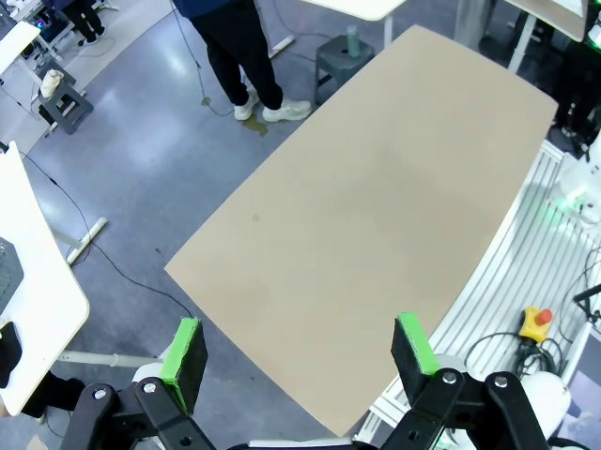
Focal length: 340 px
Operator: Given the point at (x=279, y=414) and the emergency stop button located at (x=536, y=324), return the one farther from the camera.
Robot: point at (x=279, y=414)
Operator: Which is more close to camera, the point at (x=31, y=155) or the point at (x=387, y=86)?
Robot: point at (x=387, y=86)
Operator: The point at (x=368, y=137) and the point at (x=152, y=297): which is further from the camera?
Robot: point at (x=152, y=297)
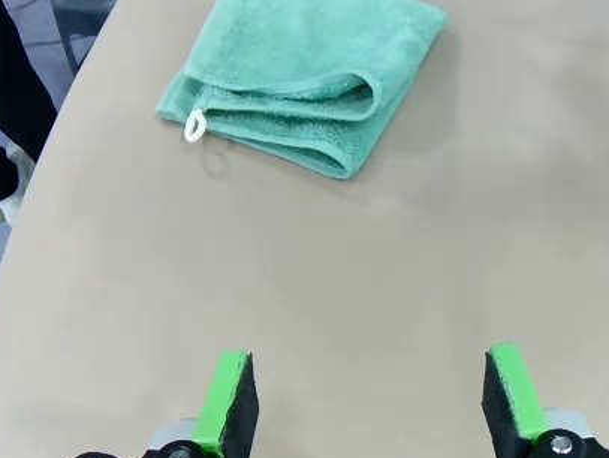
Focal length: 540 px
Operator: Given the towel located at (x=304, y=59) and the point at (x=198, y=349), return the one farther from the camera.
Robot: towel located at (x=304, y=59)
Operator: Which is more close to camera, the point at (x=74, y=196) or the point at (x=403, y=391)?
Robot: point at (x=403, y=391)
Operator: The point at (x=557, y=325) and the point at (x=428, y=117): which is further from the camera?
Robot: point at (x=428, y=117)
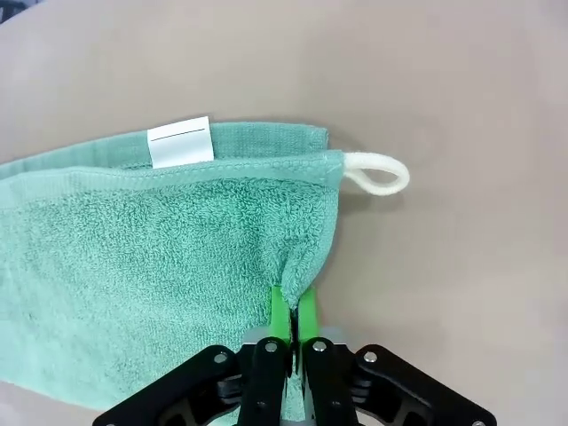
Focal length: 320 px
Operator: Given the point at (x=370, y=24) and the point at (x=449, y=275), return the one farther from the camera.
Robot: point at (x=449, y=275)
